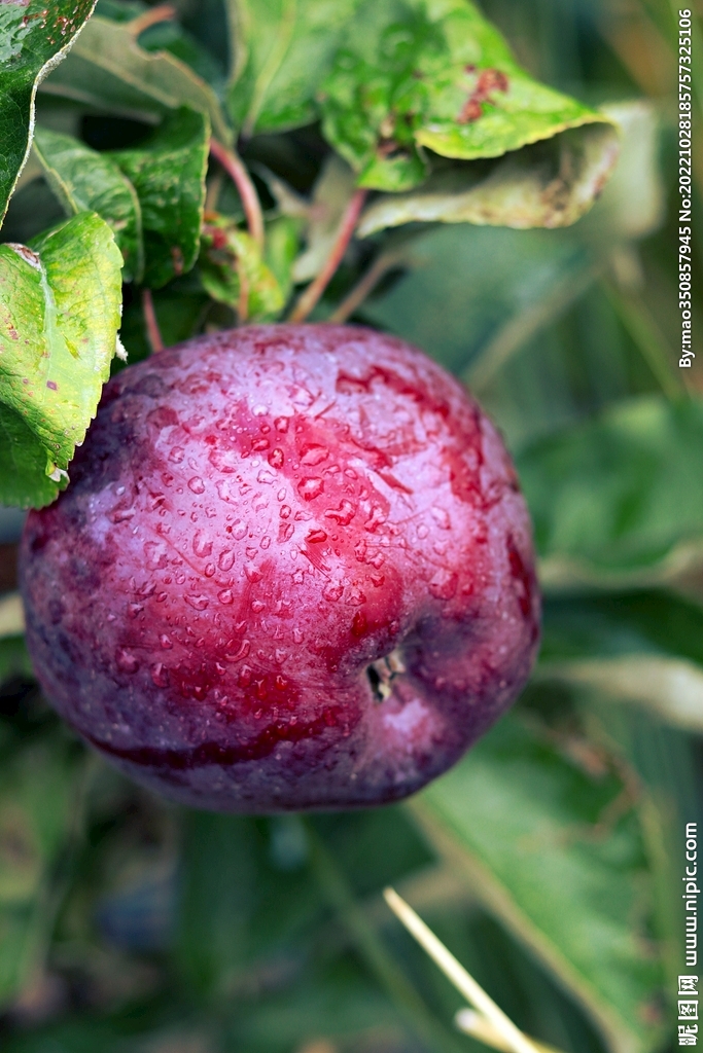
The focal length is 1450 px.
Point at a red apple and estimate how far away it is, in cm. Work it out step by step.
Location: (282, 574)
Edge pixels: (30, 646), (523, 502)
Span in pixels = √((523 − 30)² + (646 − 502)²) = 514 px
Actual span ≈ 7.3 cm
Depth = focal length × actual span ÷ span in pixels = 1450 × 7.3 ÷ 514 = 20.6 cm
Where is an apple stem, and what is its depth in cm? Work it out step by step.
Location: (331, 258)
Edge pixels: (299, 321), (365, 190)
Span in pixels = √((365 − 299)² + (321 − 190)²) = 147 px
Actual span ≈ 2.4 cm
Depth = focal length × actual span ÷ span in pixels = 1450 × 2.4 ÷ 147 = 23.7 cm
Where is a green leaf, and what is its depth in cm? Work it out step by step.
Location: (508, 187)
Edge pixels: (360, 221), (613, 162)
Span in pixels = √((613 − 360)² + (221 − 162)²) = 260 px
Actual span ≈ 4.2 cm
Depth = focal length × actual span ÷ span in pixels = 1450 × 4.2 ÷ 260 = 23.4 cm
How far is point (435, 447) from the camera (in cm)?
21.0
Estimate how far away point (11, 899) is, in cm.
30.9
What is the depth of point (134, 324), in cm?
22.8
